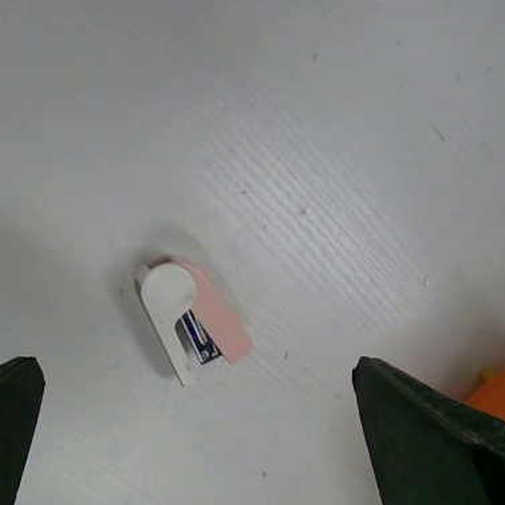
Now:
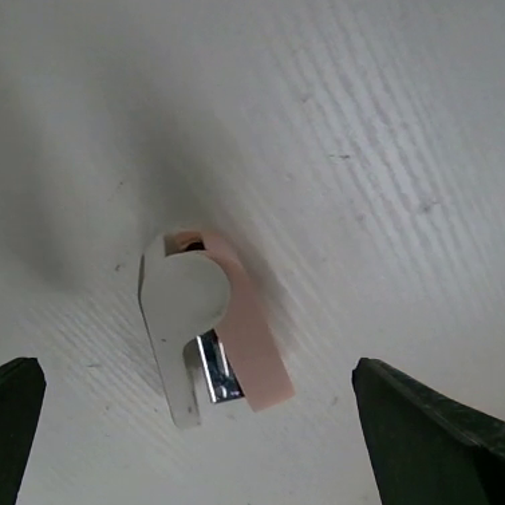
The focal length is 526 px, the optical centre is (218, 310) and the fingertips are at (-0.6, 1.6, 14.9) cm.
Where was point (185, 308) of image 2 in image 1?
[169, 299]
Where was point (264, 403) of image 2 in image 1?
[237, 358]
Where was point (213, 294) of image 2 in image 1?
[184, 286]
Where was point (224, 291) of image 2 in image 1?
[191, 283]
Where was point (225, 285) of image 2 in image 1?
[191, 280]
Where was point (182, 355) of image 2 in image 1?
[175, 332]
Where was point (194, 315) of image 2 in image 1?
[176, 302]
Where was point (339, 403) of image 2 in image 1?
[290, 357]
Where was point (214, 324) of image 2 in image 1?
[190, 306]
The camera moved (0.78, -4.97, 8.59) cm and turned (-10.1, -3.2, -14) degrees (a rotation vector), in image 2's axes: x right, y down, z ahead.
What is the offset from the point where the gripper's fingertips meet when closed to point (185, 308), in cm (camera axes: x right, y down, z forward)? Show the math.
Same point in image 1: (169, 299)
Lens distortion: small
Corrected for the turn = (169, 299) rotated by (10.1, 3.2, 14) degrees = (213, 198)
Shift in y = 198 − 308 = -110 px
Pixels from centre = 198 − 310 = -112 px
Depth = (focal length × move down − pixels from centre × move ahead) / shift = (526 × (-4.97) − (-112) × 8.59) / (-110) = (-2614.22 − (-962.08)) / (-110) = -1652.14 / (-110) = 15.0 cm
Right of the camera = (x − centre x) × depth / focal length = (185 − 218) × 15.0 / 526 = -0.9 cm
Down from the camera = (y − centre y) × depth / focal length = (308 − 310) × 15.0 / 526 = -0.1 cm
From the fingertips = (right, down, depth) − fingertips = (-0.9, -0.1, 15.0) − (-0.6, 1.6, 14.9) = (-0.3, -1.7, 0.1) cm
Between the fingers? maybe
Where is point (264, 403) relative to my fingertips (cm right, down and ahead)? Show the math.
Same point in image 1: (237, 358)
Lens distortion: small
Corrected for the turn = (237, 358) rotated by (10.1, 3.2, 14) degrees = (265, 273)
Shift in y = 273 − 403 = -130 px
Pixels from centre = 273 − 310 = -37 px
Depth = (focal length × move down − pixels from centre × move ahead) / shift = (526 × (-4.97) − (-37) × 8.59) / (-130) = (-2614.22 − (-317.83)) / (-130) = -2296.39 / (-130) = 17.7 cm
Right of the camera = (x − centre x) × depth / focal length = (264 − 218) × 17.7 / 526 = 1.5 cm
Down from the camera = (y − centre y) × depth / focal length = (403 − 310) × 17.7 / 526 = 3.1 cm
From the fingertips = (right, down, depth) − fingertips = (1.5, 3.1, 17.7) − (-0.6, 1.6, 14.9) = (2.1, 1.5, 2.8) cm
Between the fingers? no
